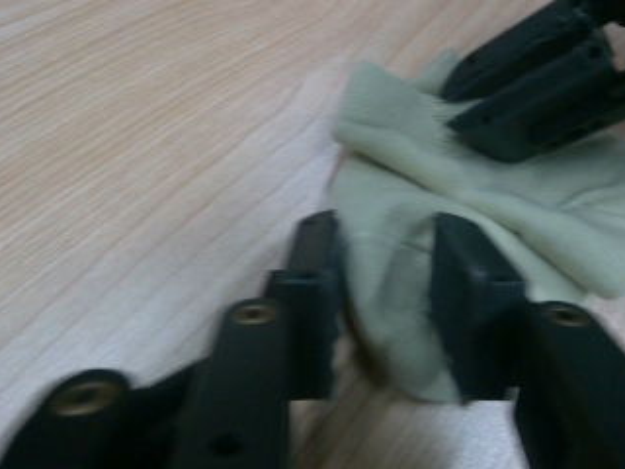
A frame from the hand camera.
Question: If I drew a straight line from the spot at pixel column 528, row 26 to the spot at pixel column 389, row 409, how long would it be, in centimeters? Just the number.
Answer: 10.1

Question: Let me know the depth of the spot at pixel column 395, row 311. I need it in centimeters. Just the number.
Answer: 9.1

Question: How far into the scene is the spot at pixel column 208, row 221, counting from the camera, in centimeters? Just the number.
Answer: 11.8

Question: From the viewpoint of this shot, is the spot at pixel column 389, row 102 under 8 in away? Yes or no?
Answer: Yes.

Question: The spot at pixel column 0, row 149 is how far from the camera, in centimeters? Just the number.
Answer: 12.5

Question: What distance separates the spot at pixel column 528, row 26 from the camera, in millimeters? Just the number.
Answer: 103

